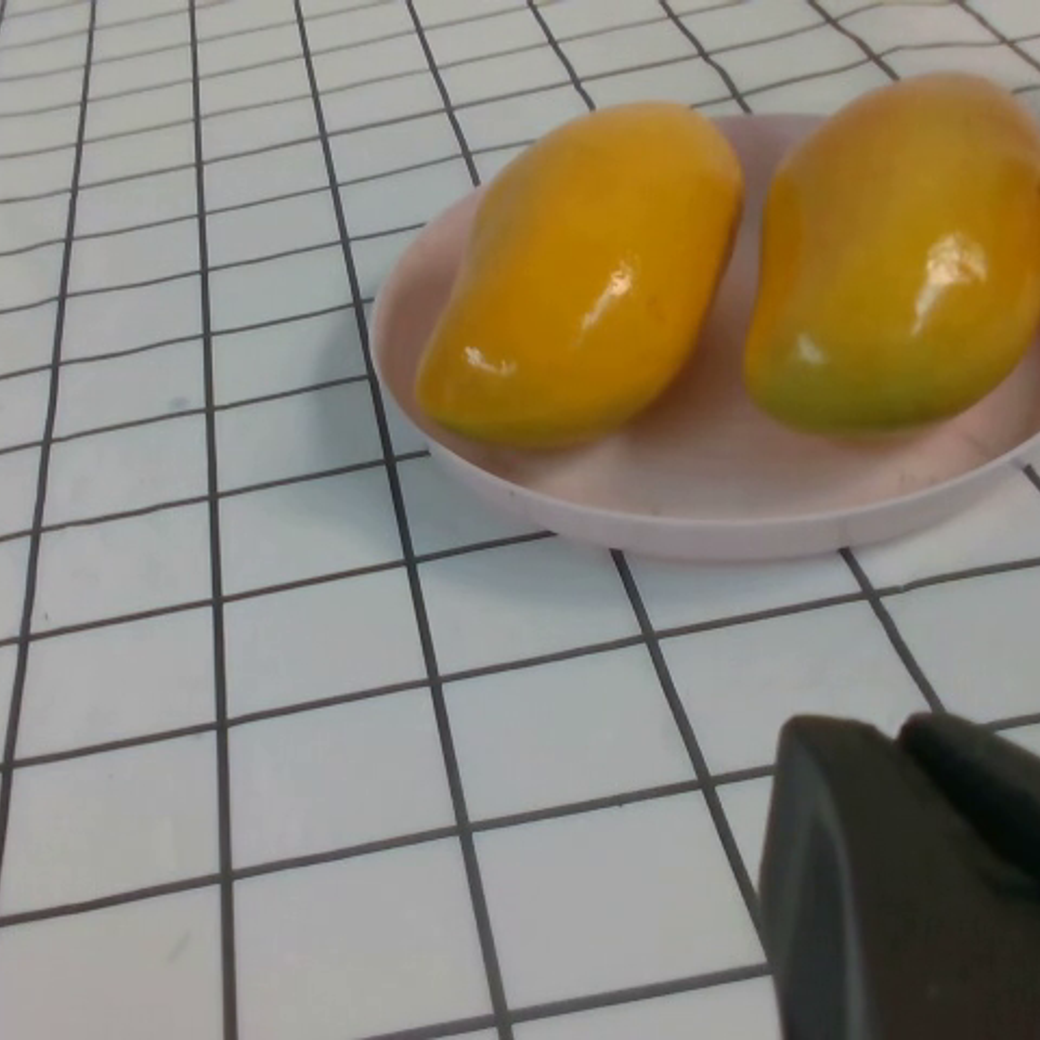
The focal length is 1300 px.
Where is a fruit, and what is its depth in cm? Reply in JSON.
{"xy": [601, 239], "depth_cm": 30.3}
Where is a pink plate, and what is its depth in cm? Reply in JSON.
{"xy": [707, 477], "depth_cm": 31.6}
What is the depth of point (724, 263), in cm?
32.9
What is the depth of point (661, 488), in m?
0.316
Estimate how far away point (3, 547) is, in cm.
34.6
